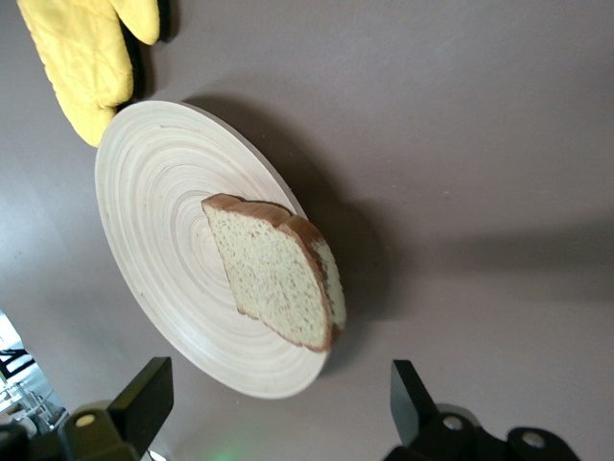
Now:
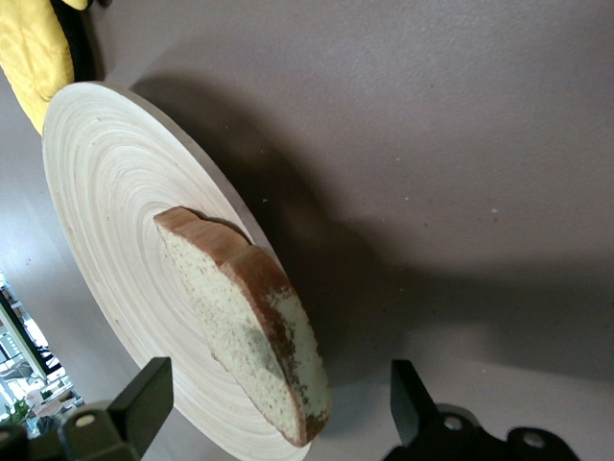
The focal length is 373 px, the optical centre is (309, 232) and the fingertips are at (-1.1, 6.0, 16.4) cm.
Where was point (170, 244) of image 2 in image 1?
[216, 221]
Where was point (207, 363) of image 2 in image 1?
[228, 324]
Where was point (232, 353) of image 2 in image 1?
[268, 297]
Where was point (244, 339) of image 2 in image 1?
[286, 278]
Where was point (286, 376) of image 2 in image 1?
[322, 294]
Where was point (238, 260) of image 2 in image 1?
[291, 222]
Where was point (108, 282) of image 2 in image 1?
[137, 261]
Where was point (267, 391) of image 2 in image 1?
[300, 315]
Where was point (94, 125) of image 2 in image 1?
[154, 131]
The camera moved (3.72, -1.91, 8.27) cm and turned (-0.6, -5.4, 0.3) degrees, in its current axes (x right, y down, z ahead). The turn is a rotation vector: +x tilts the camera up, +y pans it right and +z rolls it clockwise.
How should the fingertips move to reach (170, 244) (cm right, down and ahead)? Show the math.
Same point in image 1: (216, 221)
Lens distortion: small
Without the rotation = (216, 221) rotated by (0.6, 5.4, -0.3) degrees = (252, 218)
Parallax in x = 252 - 170 = 82 px
Pixels from centre = 252 - 309 = -57 px
Depth = (focal length × move right - pixels from centre × move ahead) / parallax = (373 × 3.72 - (-57) × 8.27) / 82 = (1387.56 - (-471.39)) / 82 = 1858.95 / 82 = 22.7 cm
Right of the camera = (x - centre x) × depth / focal length = (170 - 309) × 22.7 / 373 = -8.5 cm
Down from the camera = (y - centre y) × depth / focal length = (244 - 232) × 22.7 / 373 = 0.7 cm
Offset = (right, down, depth) - fingertips = (-8.5, 0.7, 22.7) - (-1.1, 6.0, 16.4) = (-7.4, -5.3, 6.3) cm
Between the fingers? no
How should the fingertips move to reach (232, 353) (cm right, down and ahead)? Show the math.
Same point in image 1: (268, 297)
Lens distortion: small
Without the rotation = (268, 297) rotated by (0.6, 5.4, -0.3) degrees = (304, 293)
Parallax in x = 304 - 232 = 72 px
Pixels from centre = 304 - 309 = -5 px
Depth = (focal length × move right - pixels from centre × move ahead) / parallax = (373 × 3.72 - (-5) × 8.27) / 72 = (1387.56 - (-41.35)) / 72 = 1428.91 / 72 = 19.8 cm
Right of the camera = (x - centre x) × depth / focal length = (232 - 309) × 19.8 / 373 = -4.1 cm
Down from the camera = (y - centre y) × depth / focal length = (353 - 232) × 19.8 / 373 = 6.4 cm
Offset = (right, down, depth) - fingertips = (-4.1, 6.4, 19.8) - (-1.1, 6.0, 16.4) = (-3.0, 0.4, 3.4) cm
Between the fingers? no
